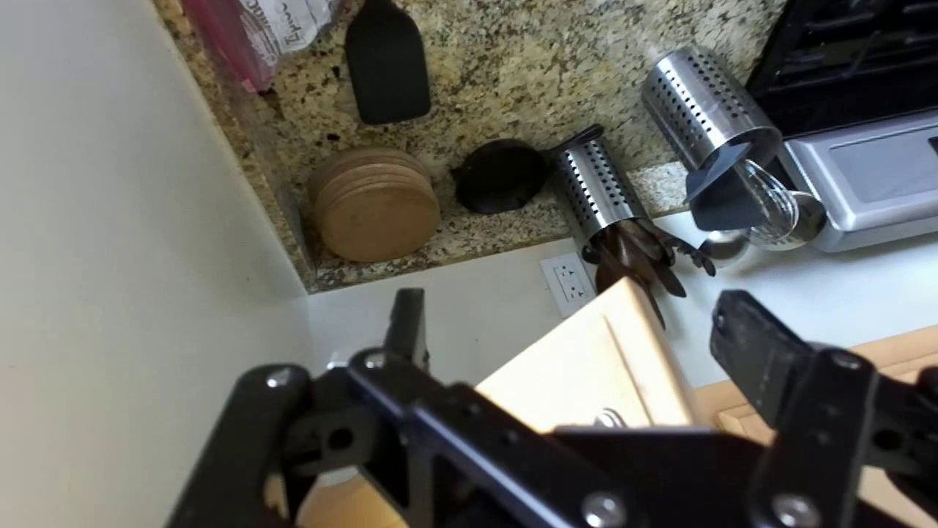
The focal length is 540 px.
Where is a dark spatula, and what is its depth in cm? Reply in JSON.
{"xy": [385, 59], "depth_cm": 66.6}
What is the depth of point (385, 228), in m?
0.818
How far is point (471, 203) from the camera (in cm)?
90.3
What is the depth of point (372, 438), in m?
0.117
